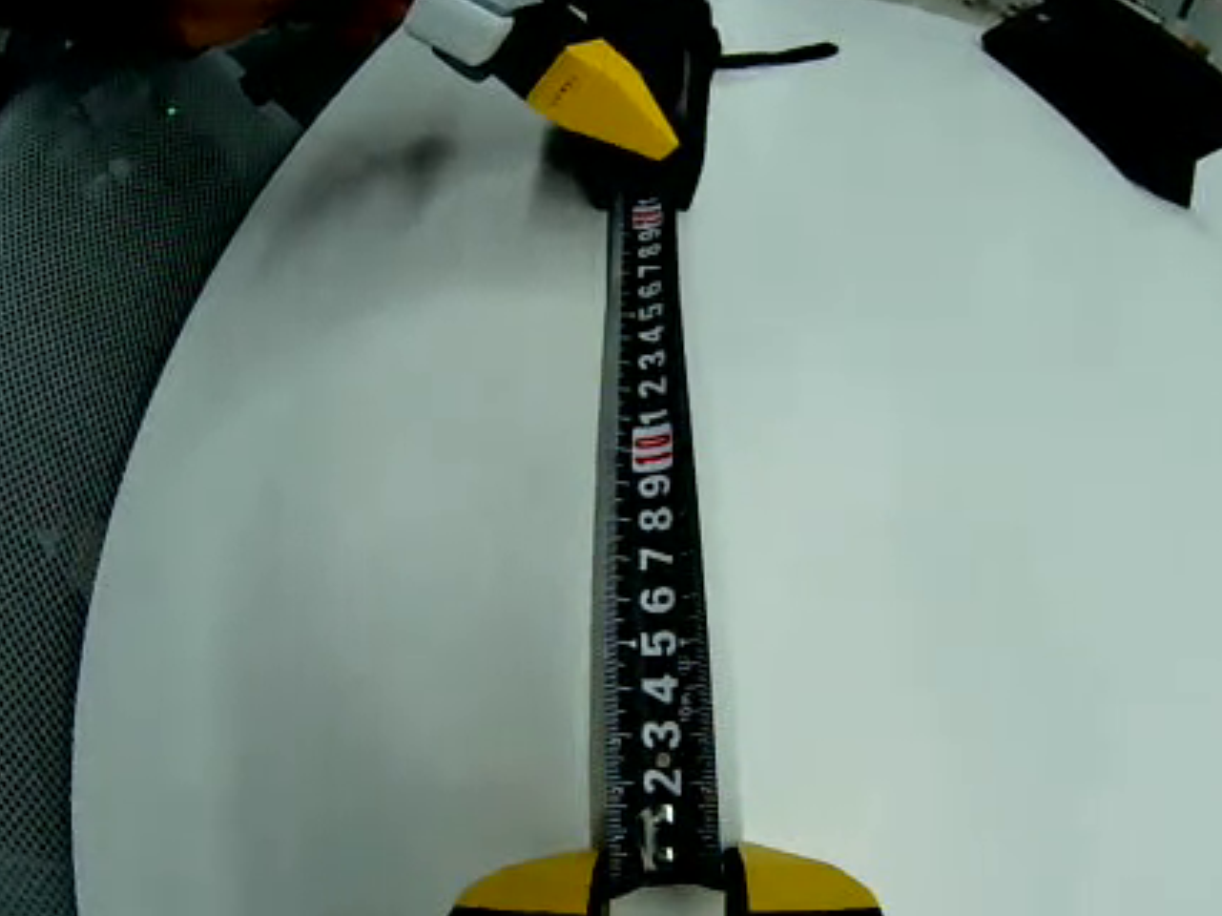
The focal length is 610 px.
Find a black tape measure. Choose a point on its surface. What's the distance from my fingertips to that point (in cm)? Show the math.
Where the fingertips would meet: at (683, 827), depth: about 12.5 cm
Black tape measure: at (656, 659), depth: about 12.2 cm
Forward = object depth - fingertip depth = 12.2 - 12.5 = -0.3 cm
Right of the fingertips: about -0.6 cm
Down from the fingertips: about -3.9 cm
Distance = sqrt(forward^2 + right^2 + down^2) = sqrt((-0.3)^2 + (-0.6)^2 + (-3.9)^2) = 4.0 cm
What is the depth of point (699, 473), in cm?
16.0
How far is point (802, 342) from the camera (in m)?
0.178
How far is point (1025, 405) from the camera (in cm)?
17.4
